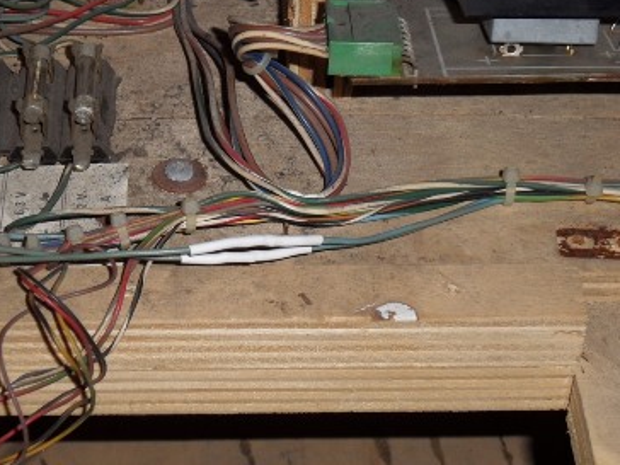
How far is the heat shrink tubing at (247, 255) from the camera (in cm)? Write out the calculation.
Edge pixels: (180, 262), (310, 252)
Actual size ≈ 3.9 cm
Apparent size = √((310 - 180)² + (262 - 252)²) = 130 px
Focal length ≈ 1790 px
Distance = focal length × actual size / apparent size = 1790 × 3.9 / 130 = 53.7 cm
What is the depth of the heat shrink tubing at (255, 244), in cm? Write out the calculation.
Edge pixels: (188, 248), (323, 237)
Actual size ≈ 4.1 cm
Apparent size = √((323 - 188)² + (248 - 237)²) = 135 px
Distance = focal length × actual size / apparent size = 1790 × 4.1 / 135 = 54.4 cm
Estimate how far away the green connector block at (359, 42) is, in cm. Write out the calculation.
Edge pixels: (363, 0), (363, 77)
Actual size ≈ 2.6 cm
Apparent size = 77 - 0 = 77 px
Distance = focal length × actual size / apparent size = 1790 × 2.6 / 77 = 60.4 cm
